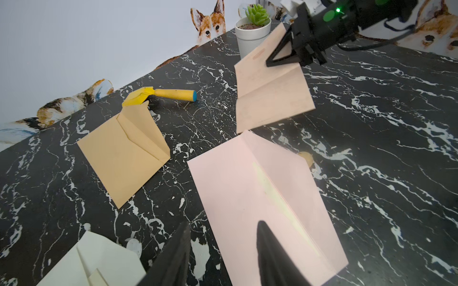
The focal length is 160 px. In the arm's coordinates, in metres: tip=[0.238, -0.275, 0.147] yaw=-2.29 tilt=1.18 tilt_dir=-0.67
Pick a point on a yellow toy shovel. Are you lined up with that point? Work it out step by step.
Yellow toy shovel: pixel (173, 93)
Where the gripper would land if it went straight down: (237, 258)
Gap right in the picture ~ -0.129 m
Gap up in the picture ~ 0.296 m
Picture right, in the arm's axes = (cos(yaw), sin(yaw)) = (cos(-2.29), sin(-2.29)) = (-0.659, -0.752)
Picture up, in the arm's axes = (-sin(yaw), cos(yaw)) = (0.752, -0.659)
Move = gap right * picture right + gap up * picture up = -0.129 * (-0.659, -0.752) + 0.296 * (0.752, -0.659) = (0.308, -0.098) m
Goal = tip + move = (0.238, -0.275) + (0.308, -0.098) = (0.546, -0.373) m
Length of the move = sqrt(0.308**2 + (-0.098)**2) = 0.323 m
Lined up (within 0.02 m)? 0.323 >= 0.02, so no
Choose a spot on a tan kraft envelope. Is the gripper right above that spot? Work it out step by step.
Tan kraft envelope: pixel (124, 158)
Where the gripper would land if it went straight down: (237, 258)
Gap right in the picture ~ -0.210 m
Gap up in the picture ~ 0.153 m
Picture right, in the arm's axes = (cos(yaw), sin(yaw)) = (cos(-2.29), sin(-2.29)) = (-0.659, -0.752)
Picture up, in the arm's axes = (-sin(yaw), cos(yaw)) = (0.752, -0.659)
Move = gap right * picture right + gap up * picture up = -0.210 * (-0.659, -0.752) + 0.153 * (0.752, -0.659) = (0.253, 0.057) m
Goal = tip + move = (0.238, -0.275) + (0.253, 0.057) = (0.491, -0.218) m
Length of the move = sqrt(0.253**2 + 0.057**2) = 0.259 m
Lined up (within 0.02 m)? 0.259 >= 0.02, so no
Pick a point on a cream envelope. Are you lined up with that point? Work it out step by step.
Cream envelope: pixel (98, 262)
Where the gripper would land if it went straight down: (237, 258)
Gap right in the picture ~ -0.186 m
Gap up in the picture ~ 0.000 m
Picture right, in the arm's axes = (cos(yaw), sin(yaw)) = (cos(-2.29), sin(-2.29)) = (-0.659, -0.752)
Picture up, in the arm's axes = (-sin(yaw), cos(yaw)) = (0.752, -0.659)
Move = gap right * picture right + gap up * picture up = -0.186 * (-0.659, -0.752) + 0.000 * (0.752, -0.659) = (0.123, 0.140) m
Goal = tip + move = (0.238, -0.275) + (0.123, 0.140) = (0.361, -0.135) m
Length of the move = sqrt(0.123**2 + 0.140**2) = 0.186 m
Lined up (within 0.02 m)? 0.186 >= 0.02, so no
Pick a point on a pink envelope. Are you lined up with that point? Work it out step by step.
Pink envelope: pixel (247, 188)
Where the gripper would land if it went straight down: (237, 258)
Gap right in the picture ~ 0.020 m
Gap up in the picture ~ 0.083 m
Picture right, in the arm's axes = (cos(yaw), sin(yaw)) = (cos(-2.29), sin(-2.29)) = (-0.659, -0.752)
Picture up, in the arm's axes = (-sin(yaw), cos(yaw)) = (0.752, -0.659)
Move = gap right * picture right + gap up * picture up = 0.020 * (-0.659, -0.752) + 0.083 * (0.752, -0.659) = (0.049, -0.070) m
Goal = tip + move = (0.238, -0.275) + (0.049, -0.070) = (0.287, -0.345) m
Length of the move = sqrt(0.049**2 + (-0.070)**2) = 0.085 m
Lined up (within 0.02 m)? 0.085 >= 0.02, so no
